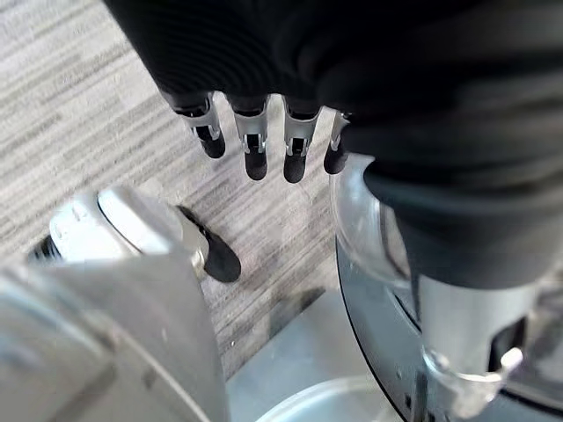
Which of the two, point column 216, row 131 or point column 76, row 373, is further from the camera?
Point column 216, row 131.

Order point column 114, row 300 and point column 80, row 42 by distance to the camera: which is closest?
Point column 114, row 300.

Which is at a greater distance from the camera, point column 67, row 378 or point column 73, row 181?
Point column 73, row 181.

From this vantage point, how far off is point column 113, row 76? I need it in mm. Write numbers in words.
Four hundred ninety-seven millimetres.

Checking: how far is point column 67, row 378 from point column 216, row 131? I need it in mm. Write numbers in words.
One hundred thirty-five millimetres.

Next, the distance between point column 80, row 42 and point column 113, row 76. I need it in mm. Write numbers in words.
Seventy-nine millimetres.

